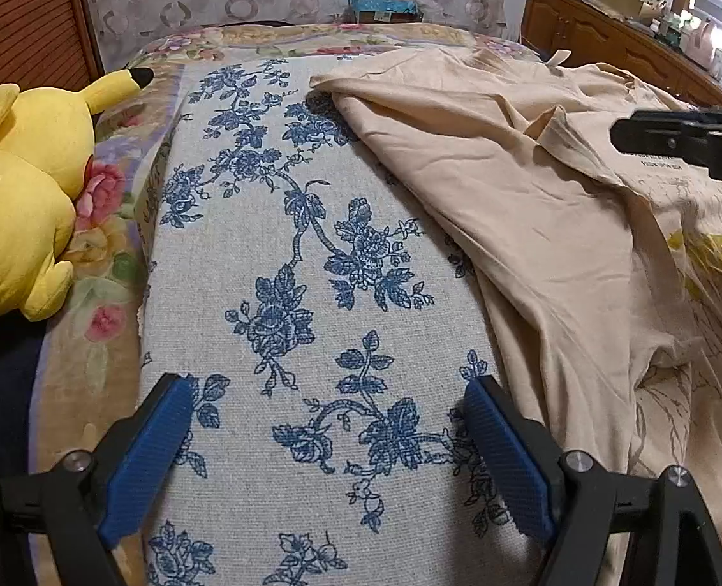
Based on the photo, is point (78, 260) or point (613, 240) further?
point (78, 260)

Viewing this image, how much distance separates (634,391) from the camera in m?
0.120

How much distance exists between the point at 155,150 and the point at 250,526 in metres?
0.598

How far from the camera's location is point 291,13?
1.567 metres

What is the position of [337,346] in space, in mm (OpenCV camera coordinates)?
(-8, 18, 132)

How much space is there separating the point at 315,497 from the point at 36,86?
925 mm

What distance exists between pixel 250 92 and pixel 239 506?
0.246m

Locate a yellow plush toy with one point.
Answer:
[6, 206]

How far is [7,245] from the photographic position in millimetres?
301

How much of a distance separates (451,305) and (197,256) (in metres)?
0.102

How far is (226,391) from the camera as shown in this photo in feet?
0.387

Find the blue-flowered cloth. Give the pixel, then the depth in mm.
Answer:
(280, 264), 150 mm

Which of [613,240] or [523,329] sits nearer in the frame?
[523,329]

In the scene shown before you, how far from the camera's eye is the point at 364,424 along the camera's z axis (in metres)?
0.116

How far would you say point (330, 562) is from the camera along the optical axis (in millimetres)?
90

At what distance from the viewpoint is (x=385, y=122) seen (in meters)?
0.199

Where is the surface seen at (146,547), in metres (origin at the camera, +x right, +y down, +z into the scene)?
(-0.061, 0.077, 0.085)

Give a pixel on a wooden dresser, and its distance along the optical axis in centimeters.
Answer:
(619,35), 118.0 centimeters

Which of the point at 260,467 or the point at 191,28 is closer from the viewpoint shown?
the point at 260,467

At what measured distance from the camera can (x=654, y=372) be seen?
0.413 feet
